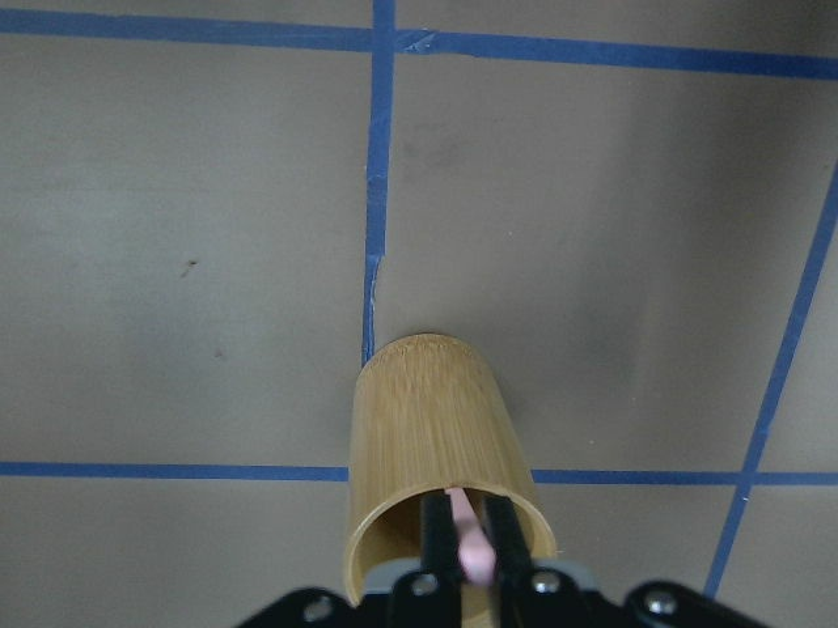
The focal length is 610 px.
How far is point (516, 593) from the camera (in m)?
0.112
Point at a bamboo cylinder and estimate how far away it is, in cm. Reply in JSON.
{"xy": [427, 432], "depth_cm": 24.5}
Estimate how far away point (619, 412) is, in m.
0.359
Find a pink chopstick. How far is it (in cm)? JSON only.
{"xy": [469, 547], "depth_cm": 14.0}
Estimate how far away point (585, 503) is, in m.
0.383
